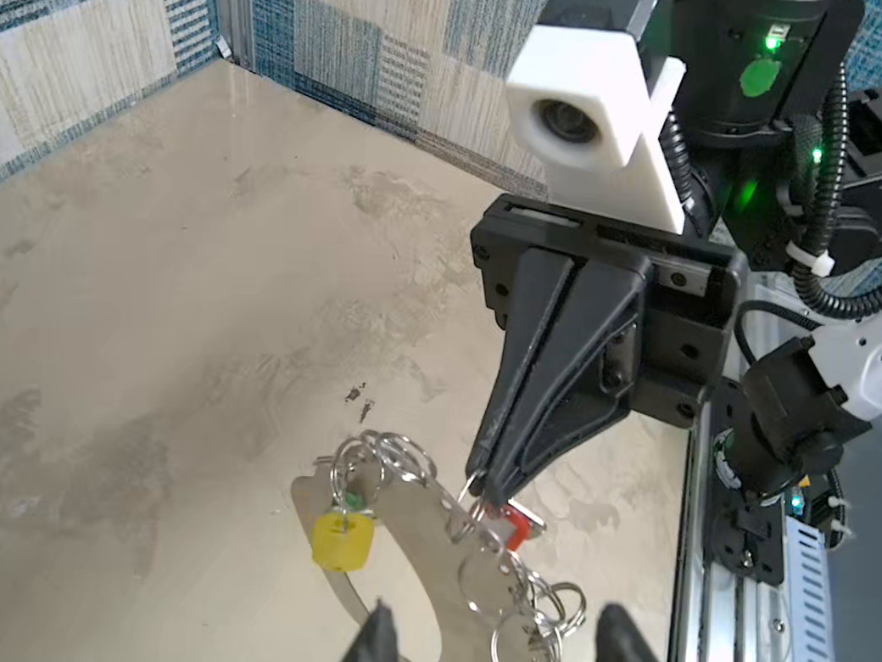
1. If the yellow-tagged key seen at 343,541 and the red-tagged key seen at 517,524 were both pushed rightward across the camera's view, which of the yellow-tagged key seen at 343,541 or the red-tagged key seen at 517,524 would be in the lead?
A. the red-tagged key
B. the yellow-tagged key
A
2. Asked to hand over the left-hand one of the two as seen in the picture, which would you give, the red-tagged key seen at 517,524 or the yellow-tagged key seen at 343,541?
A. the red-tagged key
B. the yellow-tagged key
B
